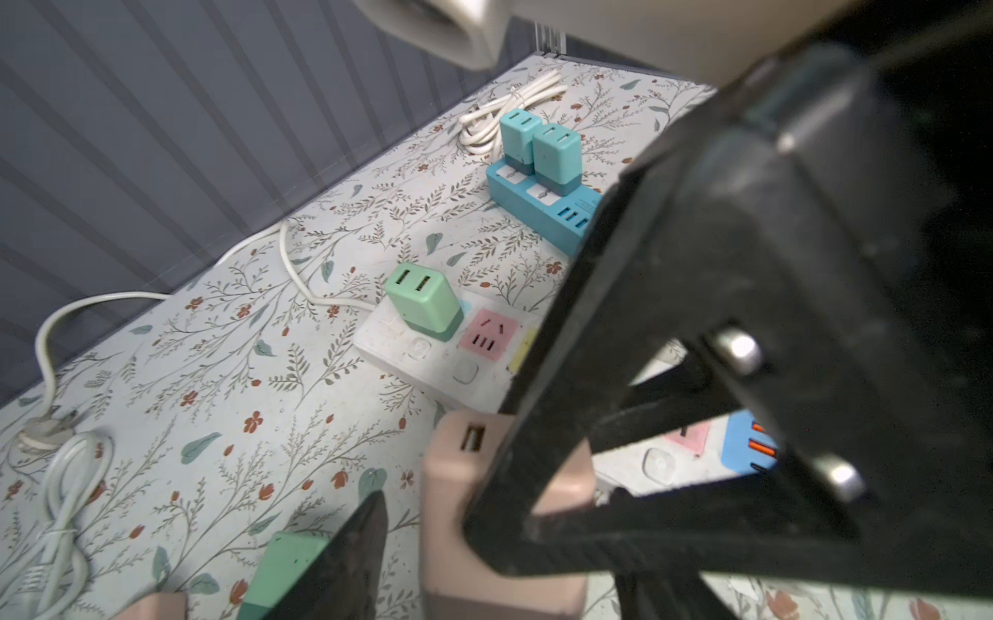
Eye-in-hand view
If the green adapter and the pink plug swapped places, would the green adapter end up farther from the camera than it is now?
no
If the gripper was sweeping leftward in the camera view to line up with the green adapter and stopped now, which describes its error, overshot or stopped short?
stopped short
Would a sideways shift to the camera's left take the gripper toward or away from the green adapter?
toward
